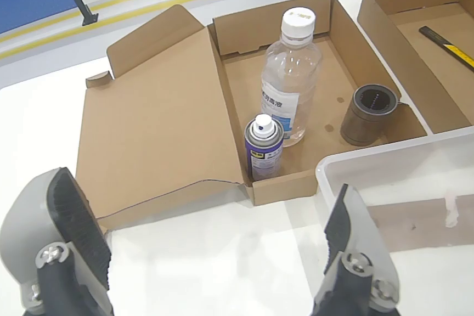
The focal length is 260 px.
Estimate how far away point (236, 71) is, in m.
0.474
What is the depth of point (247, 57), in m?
0.484
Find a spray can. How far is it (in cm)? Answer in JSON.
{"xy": [263, 133], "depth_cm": 28.2}
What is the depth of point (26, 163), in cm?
47.1
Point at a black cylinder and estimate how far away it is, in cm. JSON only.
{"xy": [372, 105], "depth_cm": 33.5}
